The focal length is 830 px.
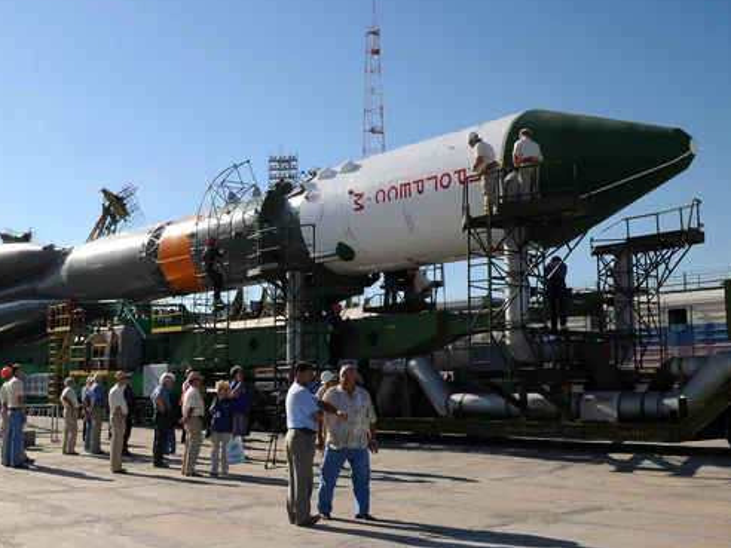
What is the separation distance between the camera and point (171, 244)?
22.8 m

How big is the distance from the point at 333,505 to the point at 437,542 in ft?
7.42

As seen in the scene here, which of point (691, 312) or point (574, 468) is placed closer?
point (574, 468)

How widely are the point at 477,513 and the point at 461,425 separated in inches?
274

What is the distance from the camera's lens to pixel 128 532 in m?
7.50

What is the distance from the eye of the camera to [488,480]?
1108cm

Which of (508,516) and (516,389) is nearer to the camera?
(508,516)

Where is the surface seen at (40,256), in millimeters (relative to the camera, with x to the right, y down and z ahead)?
(-11394, -625, 28822)

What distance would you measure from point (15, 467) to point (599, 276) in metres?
11.3

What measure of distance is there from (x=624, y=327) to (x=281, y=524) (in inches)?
405

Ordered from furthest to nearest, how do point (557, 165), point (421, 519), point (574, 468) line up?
point (557, 165) > point (574, 468) > point (421, 519)

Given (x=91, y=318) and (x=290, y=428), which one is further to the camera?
(x=91, y=318)

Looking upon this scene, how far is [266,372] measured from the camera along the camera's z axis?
68.7 ft

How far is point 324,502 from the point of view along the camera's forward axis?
8123 millimetres

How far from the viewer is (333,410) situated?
8.03m

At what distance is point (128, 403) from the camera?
47.4 feet

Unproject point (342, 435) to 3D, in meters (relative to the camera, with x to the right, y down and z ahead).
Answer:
(-0.22, 1.58, 8.09)

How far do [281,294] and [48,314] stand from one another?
11.4 meters

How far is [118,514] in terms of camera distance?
852cm

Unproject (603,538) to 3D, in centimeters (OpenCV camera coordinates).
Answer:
(200, 221, 703)

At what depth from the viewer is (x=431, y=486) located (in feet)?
34.7

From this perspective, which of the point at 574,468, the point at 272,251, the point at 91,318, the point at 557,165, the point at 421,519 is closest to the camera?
the point at 421,519

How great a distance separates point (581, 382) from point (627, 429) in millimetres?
2105
